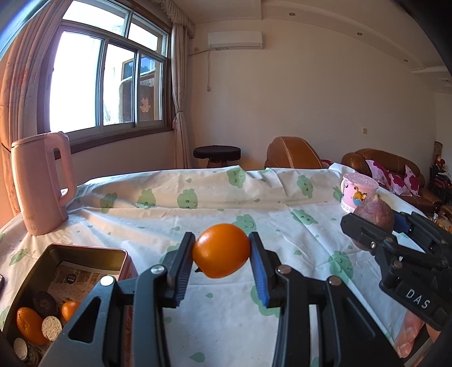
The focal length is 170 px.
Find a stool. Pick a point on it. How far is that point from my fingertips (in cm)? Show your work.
Where the fingertips would meet: at (220, 238), depth ≈ 13.1 cm
Stool: at (217, 153), depth ≈ 198.0 cm
Forward = object depth - fingertip depth = 198.0 - 13.1 = 184.9 cm
Right of the fingertips ≈ -4.5 cm
Down from the fingertips ≈ -49.6 cm
Straight-line distance = √(forward² + right² + down²) = √(184.9² + (-4.5)² + (-49.6)²) = 191.5 cm
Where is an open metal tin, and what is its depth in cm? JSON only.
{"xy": [84, 251], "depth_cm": 16.5}
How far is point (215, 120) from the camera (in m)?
2.359
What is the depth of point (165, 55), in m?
1.710
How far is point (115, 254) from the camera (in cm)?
17.1
